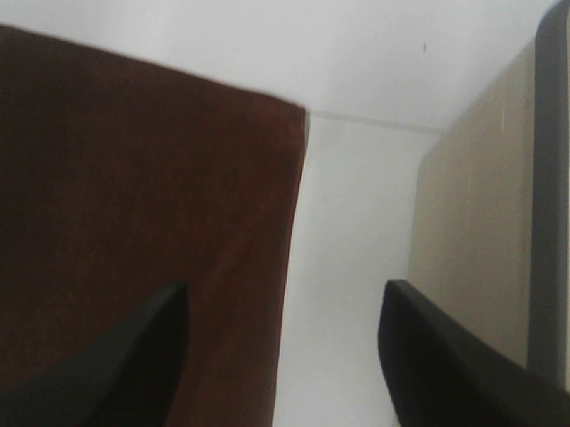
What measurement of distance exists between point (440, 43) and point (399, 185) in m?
0.150

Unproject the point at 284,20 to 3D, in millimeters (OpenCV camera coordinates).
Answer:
(-1, -167, 420)

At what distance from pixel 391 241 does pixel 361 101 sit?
130mm

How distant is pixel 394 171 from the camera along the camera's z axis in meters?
0.396

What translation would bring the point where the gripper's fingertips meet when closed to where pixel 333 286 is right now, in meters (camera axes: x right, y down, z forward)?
(0.040, 0.041, 0.247)

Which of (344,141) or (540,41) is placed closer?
(540,41)

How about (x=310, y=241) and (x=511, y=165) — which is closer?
(x=511, y=165)

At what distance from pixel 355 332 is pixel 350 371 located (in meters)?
0.030

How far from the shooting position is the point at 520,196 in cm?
23.8

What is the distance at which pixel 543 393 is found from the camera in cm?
7.0

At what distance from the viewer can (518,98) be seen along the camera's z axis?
10.35 inches

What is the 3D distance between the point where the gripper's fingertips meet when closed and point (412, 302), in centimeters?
3.5

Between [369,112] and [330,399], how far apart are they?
0.245 meters

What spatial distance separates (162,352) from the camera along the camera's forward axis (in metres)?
0.096

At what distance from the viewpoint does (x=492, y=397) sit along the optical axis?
68 millimetres

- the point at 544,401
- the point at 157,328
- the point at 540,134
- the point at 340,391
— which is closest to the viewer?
the point at 544,401

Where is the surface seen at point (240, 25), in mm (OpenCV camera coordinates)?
(-42, -160, 414)

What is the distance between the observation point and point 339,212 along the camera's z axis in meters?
0.382

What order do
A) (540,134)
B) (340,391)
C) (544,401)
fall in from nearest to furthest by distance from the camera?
(544,401) → (540,134) → (340,391)

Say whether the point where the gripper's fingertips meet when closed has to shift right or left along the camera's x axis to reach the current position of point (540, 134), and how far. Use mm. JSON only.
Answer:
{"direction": "right", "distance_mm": 131}

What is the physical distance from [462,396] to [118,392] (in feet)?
0.184

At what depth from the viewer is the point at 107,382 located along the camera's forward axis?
71 millimetres

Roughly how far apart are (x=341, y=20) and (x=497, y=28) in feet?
0.504

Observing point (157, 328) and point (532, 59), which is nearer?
point (157, 328)

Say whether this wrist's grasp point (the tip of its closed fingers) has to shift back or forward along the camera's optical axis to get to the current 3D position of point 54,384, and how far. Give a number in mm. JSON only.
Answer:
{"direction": "back", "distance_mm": 49}

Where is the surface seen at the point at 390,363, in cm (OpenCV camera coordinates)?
(2.6, 4.2, 11.3)

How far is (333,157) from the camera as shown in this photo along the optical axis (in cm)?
39.3
